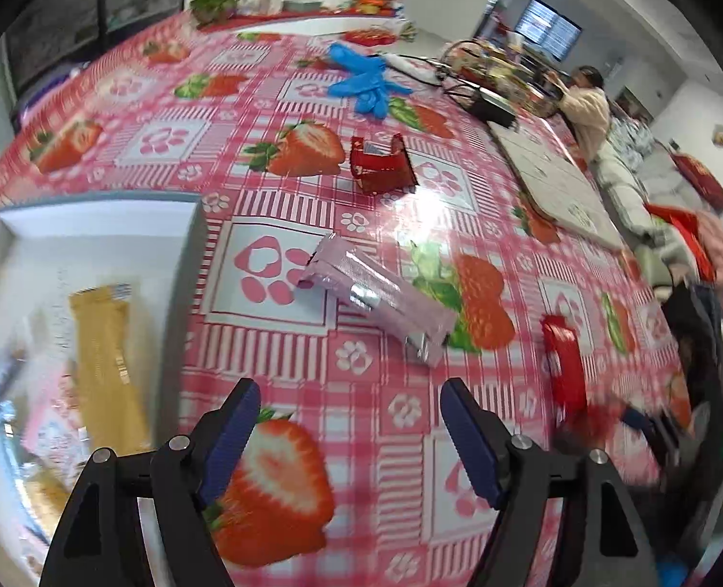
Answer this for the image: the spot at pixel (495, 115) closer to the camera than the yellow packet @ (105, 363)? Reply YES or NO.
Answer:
NO
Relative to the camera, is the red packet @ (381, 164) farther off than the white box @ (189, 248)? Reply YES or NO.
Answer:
YES
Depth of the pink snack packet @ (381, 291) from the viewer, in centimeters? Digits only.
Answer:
15.9
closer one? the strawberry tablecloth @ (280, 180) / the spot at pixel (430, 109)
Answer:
strawberry tablecloth @ (280, 180)
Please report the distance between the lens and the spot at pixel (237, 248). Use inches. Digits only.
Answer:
6.3
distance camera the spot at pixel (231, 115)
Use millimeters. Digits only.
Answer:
220
